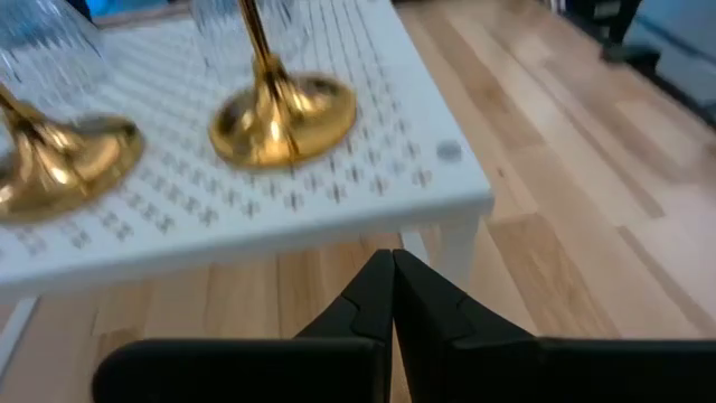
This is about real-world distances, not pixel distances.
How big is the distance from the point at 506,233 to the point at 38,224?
294 mm

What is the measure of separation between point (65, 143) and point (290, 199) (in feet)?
0.34

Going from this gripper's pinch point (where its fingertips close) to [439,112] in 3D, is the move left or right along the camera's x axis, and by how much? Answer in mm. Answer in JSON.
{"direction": "right", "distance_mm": 27}

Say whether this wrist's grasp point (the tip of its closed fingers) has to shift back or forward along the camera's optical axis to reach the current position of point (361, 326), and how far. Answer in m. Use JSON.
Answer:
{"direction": "back", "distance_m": 0.048}

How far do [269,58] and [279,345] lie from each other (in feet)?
0.48

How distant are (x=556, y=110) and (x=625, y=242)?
183 mm

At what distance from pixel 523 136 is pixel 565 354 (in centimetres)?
38.5

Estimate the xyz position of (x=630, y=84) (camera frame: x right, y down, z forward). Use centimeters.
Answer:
(31.5, -14.1, 41.8)

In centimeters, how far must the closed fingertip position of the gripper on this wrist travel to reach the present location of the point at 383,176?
4.7

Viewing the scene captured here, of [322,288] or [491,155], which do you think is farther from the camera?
[491,155]

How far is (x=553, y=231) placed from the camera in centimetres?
29.3

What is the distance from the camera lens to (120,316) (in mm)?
284

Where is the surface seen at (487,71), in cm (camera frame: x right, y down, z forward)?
(16.6, -17.6, 47.4)

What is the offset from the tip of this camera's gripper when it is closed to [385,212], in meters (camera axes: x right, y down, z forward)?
(-0.001, -0.016, 0.025)

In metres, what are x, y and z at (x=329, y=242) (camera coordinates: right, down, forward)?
(-0.012, 0.014, 0.139)

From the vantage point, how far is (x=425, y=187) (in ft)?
0.46

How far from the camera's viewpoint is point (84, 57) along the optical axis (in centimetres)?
23.4

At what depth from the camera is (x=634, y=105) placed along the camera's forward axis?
39.2 centimetres

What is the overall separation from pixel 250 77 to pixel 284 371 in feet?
0.68

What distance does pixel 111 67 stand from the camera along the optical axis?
9.35 inches

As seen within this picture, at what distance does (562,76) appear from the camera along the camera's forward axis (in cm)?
44.5

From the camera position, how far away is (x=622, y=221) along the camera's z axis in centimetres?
29.2

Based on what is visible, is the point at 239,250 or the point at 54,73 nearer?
the point at 239,250

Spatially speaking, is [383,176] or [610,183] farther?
[610,183]

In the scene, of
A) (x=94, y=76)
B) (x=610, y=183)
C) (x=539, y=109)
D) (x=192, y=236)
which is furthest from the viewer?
(x=539, y=109)

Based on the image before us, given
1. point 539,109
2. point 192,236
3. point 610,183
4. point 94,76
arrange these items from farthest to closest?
point 539,109, point 610,183, point 94,76, point 192,236

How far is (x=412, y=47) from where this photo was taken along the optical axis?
0.22 metres
